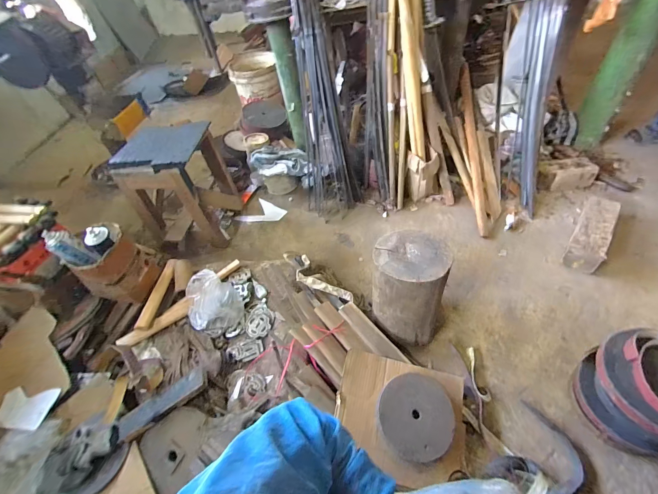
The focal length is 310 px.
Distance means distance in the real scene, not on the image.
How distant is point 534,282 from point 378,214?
25.49 inches

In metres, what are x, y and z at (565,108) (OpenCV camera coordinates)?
(1.110, -0.652, 1.458)

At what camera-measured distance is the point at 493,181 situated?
1312 mm

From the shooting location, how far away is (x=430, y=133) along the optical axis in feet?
4.14

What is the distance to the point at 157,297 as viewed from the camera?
1.03 meters

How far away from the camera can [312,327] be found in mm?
908

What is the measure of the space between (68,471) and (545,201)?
69.83 inches

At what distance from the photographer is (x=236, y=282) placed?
107.6cm

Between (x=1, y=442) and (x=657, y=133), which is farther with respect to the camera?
(x=657, y=133)

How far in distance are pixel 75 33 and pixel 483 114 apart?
197.0 cm

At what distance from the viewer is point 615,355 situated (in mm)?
683

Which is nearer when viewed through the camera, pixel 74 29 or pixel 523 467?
pixel 523 467

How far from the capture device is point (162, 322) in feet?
3.17

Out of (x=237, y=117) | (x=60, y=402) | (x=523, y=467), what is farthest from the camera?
(x=237, y=117)

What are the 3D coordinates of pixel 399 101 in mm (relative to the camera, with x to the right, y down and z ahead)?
(279, -572, 1223)

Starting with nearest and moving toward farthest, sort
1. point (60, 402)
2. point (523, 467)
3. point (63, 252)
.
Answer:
point (523, 467)
point (60, 402)
point (63, 252)

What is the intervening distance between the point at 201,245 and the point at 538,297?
51.00 inches

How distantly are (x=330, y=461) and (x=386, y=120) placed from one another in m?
1.21

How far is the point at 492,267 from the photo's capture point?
1.14 m

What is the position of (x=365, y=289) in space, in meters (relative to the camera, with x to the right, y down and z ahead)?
(0.136, 0.157, 1.141)

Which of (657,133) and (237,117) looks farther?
(237,117)

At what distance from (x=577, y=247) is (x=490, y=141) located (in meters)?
0.56

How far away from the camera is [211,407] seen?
828 millimetres
